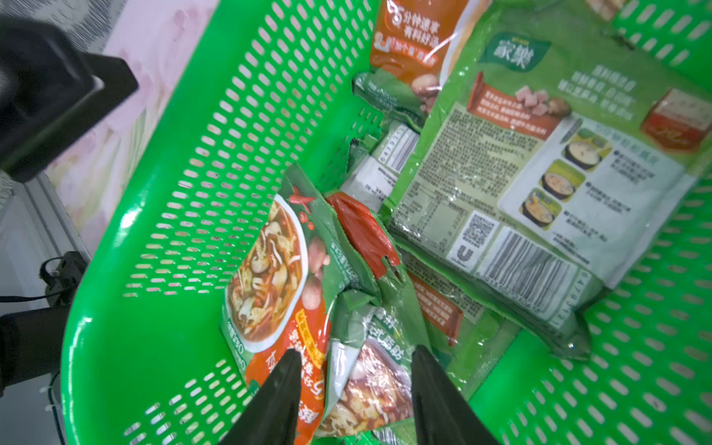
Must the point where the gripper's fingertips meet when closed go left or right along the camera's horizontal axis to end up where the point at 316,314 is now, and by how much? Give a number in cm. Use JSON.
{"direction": "left", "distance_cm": 1.9}

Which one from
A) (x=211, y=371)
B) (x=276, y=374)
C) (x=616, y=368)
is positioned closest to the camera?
(x=276, y=374)

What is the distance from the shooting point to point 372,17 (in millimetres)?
182

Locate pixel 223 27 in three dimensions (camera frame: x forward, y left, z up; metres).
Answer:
(0.132, 0.069, 0.094)

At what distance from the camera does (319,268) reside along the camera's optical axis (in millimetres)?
135

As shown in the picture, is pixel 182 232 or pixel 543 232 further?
pixel 182 232

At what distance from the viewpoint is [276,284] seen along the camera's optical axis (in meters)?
0.151

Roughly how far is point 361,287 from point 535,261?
89mm

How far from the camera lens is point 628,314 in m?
0.115

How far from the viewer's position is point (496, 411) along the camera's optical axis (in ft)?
0.472

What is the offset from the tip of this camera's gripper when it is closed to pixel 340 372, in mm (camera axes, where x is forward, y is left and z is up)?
(33, 7, -23)

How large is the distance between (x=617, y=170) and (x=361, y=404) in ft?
0.564

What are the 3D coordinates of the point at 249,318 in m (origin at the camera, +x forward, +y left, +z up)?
(0.159, 0.066, -0.060)

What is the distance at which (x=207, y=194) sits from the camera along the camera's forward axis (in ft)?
0.541

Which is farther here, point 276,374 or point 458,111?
point 458,111

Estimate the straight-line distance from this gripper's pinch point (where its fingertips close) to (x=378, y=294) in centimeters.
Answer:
4.0

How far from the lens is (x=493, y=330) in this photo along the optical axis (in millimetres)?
141

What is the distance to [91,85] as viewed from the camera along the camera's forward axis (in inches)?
2.67

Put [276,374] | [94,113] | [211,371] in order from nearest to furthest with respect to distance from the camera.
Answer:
[276,374], [94,113], [211,371]

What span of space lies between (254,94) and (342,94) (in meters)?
0.071

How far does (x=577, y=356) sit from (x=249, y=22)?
8.93 inches

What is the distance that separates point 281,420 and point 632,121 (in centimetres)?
19.3

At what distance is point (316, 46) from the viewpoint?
16.5 centimetres

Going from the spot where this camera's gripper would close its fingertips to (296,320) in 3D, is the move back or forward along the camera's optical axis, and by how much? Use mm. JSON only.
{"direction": "forward", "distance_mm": 42}

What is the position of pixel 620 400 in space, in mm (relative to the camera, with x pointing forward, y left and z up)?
(100, -107, -68)

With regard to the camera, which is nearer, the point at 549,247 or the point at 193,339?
the point at 549,247

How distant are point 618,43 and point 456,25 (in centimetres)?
7.9
